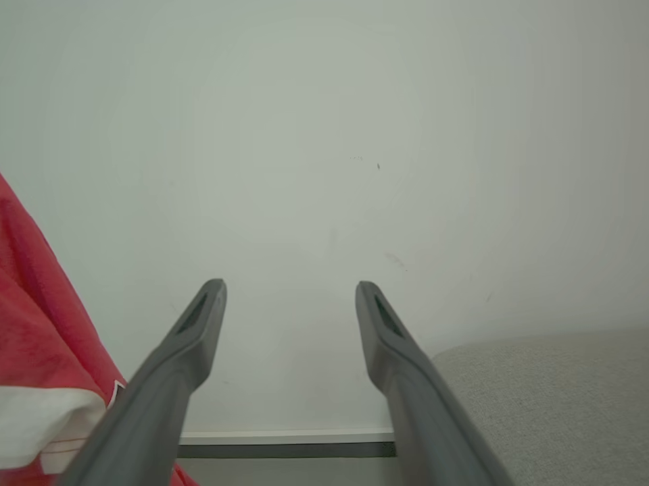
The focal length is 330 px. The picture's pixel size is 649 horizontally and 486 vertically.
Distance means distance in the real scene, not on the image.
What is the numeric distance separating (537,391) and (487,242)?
0.28 metres

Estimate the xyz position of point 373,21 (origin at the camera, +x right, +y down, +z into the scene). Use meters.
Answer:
(0.071, -0.328, 0.513)

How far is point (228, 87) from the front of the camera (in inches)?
21.14

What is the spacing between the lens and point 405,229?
0.58m

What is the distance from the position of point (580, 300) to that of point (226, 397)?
0.70 m

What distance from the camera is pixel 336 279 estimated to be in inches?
23.70

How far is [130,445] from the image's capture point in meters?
0.05

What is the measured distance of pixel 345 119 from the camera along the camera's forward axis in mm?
543

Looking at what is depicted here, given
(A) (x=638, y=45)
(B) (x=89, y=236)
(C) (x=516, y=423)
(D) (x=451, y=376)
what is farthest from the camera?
(B) (x=89, y=236)

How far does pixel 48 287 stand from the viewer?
183mm

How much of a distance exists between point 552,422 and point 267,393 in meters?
0.51

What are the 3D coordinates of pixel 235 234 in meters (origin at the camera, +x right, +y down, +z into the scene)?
(-0.162, -0.015, 0.587)

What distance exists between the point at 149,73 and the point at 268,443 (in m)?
0.76

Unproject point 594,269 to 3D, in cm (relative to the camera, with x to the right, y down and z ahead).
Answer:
(45.9, 4.6, 58.4)

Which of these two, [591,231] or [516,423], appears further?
[591,231]

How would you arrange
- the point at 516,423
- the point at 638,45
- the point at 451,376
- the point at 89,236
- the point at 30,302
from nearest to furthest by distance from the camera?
the point at 30,302 → the point at 516,423 → the point at 451,376 → the point at 638,45 → the point at 89,236

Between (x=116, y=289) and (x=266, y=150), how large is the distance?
1.332ft

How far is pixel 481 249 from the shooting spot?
1.915 feet

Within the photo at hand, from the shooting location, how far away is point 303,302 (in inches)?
24.13

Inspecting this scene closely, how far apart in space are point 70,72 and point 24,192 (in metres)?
0.24

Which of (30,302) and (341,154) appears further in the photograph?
(341,154)

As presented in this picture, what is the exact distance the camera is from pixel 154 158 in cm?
56.2

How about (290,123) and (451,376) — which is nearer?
(451,376)
